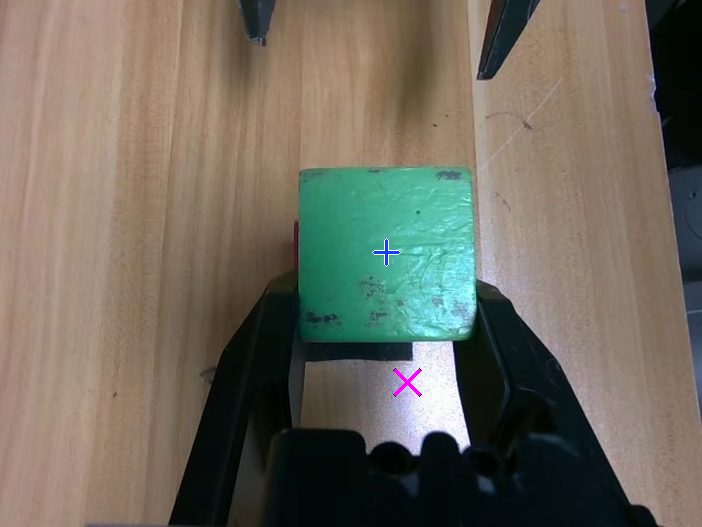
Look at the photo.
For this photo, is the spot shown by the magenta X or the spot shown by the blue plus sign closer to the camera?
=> The spot shown by the blue plus sign.
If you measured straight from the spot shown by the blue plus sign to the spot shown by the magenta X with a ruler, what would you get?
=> Approximately 4.1 inches.
